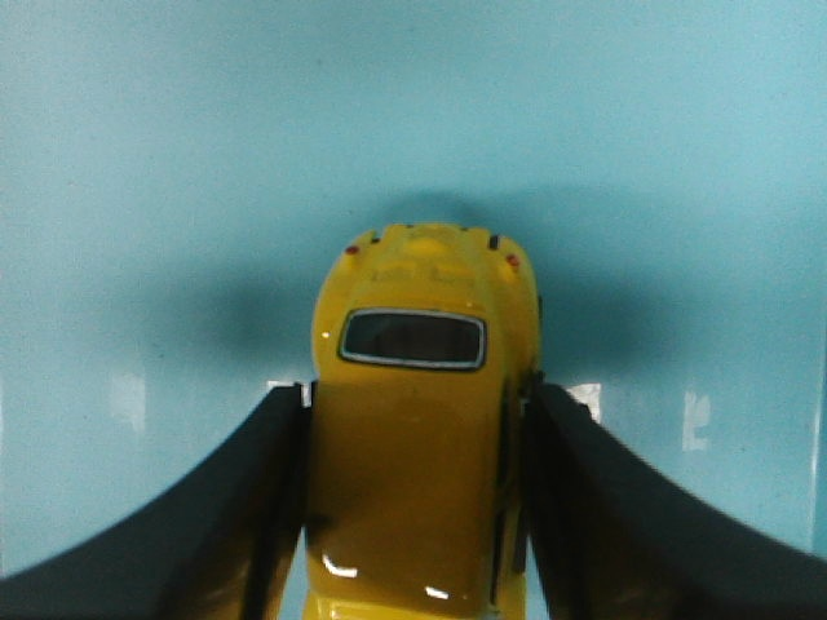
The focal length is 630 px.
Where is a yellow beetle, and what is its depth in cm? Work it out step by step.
Location: (427, 322)
Endpoints: (314, 419), (519, 426)
Span in the image = sqrt((519 - 314)^2 + (426 - 419)^2) = 205 px
True span ≈ 3.9 cm
Depth = focal length * true span / span in the image = 630 * 3.9 / 205 = 12.0 cm
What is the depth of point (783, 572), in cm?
6.2
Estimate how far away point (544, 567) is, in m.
0.103
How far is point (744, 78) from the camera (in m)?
0.165
